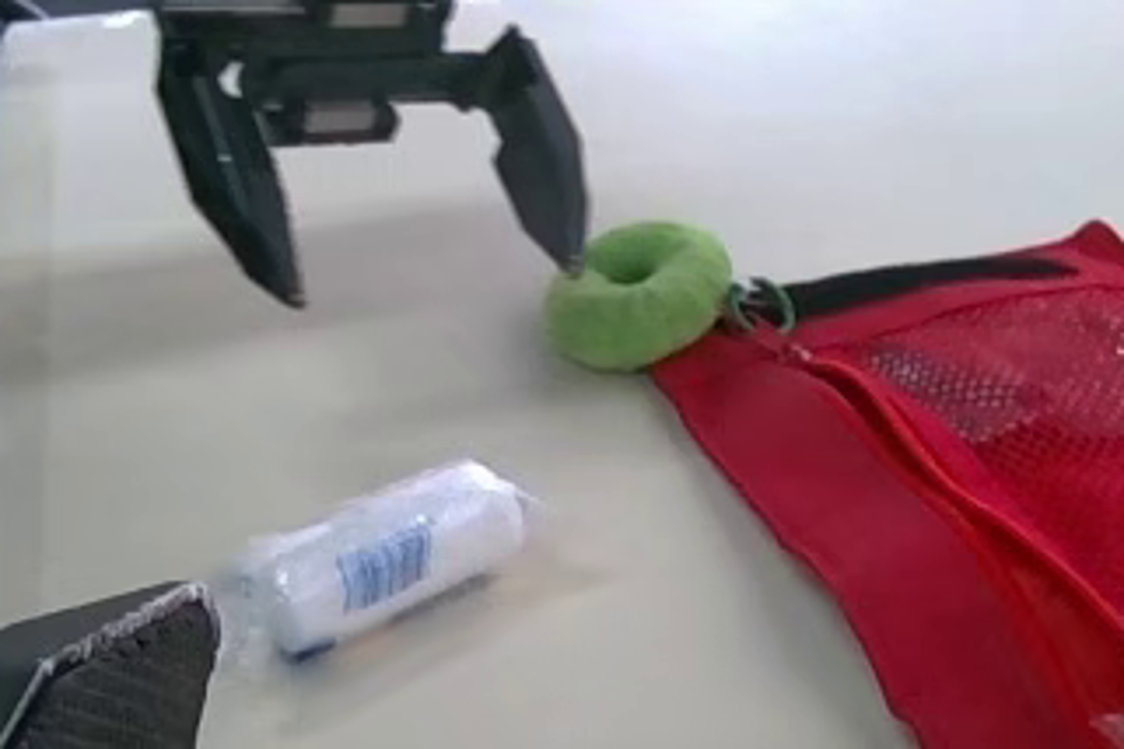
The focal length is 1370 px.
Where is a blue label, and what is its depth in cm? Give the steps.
Pixel: (383, 568)
Opposite edges: (345, 585), (429, 549)
Span in pixels = sqrt((429 - 345)**2 + (585 - 549)**2) = 91 px
Physical span ~ 2.1 cm
Distance from the camera = focal length * physical span / span in pixels = 1370 * 2.1 / 91 = 31.6 cm
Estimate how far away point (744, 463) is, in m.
0.371
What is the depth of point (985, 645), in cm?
30.4
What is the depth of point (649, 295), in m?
0.409
